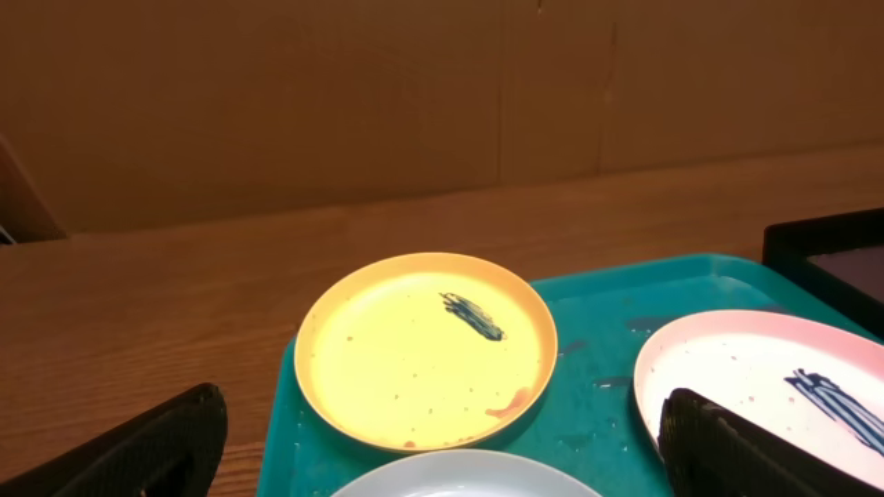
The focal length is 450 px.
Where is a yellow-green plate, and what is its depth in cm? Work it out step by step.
Location: (428, 345)
Edges: (294, 368), (556, 335)
Size in pixels = sqrt((556 - 294)^2 + (368 - 335)^2) = 264 px
Physical size: about 18.3 cm
Distance = focal length * physical size / size in pixels = 450 * 18.3 / 264 = 31.2 cm
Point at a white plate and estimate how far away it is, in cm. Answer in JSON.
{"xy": [768, 363], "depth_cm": 30.7}
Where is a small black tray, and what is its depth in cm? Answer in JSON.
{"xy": [808, 243], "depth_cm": 40.3}
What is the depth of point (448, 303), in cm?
37.2
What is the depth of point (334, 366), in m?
0.32
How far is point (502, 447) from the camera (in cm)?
27.0
